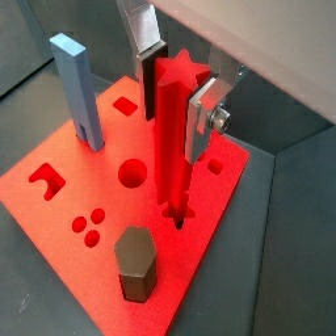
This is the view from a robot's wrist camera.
Any idea how wide the dark brown hexagonal peg at (x=137, y=264) is, in cm? No need to be exact. Leave out the unit. 3
